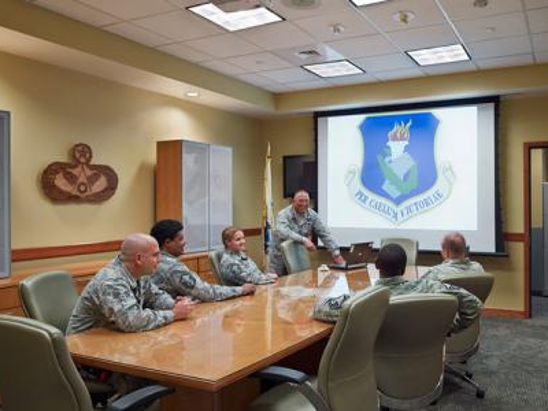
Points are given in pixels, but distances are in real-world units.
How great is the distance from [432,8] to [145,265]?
2983 mm

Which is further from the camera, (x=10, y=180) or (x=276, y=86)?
(x=276, y=86)

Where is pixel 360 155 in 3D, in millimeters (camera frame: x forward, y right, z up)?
(7076, 1182, 678)

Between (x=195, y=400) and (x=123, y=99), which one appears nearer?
(x=195, y=400)

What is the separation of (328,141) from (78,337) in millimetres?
5312

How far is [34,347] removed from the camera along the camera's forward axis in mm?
1745

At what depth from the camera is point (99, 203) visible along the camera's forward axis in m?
5.33

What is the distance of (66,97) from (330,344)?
12.9 feet

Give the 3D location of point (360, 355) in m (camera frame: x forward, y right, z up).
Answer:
(2.24, 0.37, -0.65)

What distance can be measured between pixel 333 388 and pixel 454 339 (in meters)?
1.73

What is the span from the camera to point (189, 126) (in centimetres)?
652

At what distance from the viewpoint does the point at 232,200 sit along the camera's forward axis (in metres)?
6.86

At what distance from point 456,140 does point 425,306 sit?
4550 mm

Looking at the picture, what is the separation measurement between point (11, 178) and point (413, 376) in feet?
11.9

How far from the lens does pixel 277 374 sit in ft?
6.89

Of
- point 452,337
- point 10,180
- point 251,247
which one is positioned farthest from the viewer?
point 251,247

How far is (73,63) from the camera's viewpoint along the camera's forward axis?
4774 mm

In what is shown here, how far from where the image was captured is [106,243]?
212 inches

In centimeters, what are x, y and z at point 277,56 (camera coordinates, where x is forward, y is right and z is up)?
(542, 4, 154)

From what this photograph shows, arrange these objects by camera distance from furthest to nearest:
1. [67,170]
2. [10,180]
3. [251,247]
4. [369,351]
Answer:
[251,247] → [67,170] → [10,180] → [369,351]

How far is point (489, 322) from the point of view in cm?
602

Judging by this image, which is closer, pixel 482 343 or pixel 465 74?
pixel 482 343

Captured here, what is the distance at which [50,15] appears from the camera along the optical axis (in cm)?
414
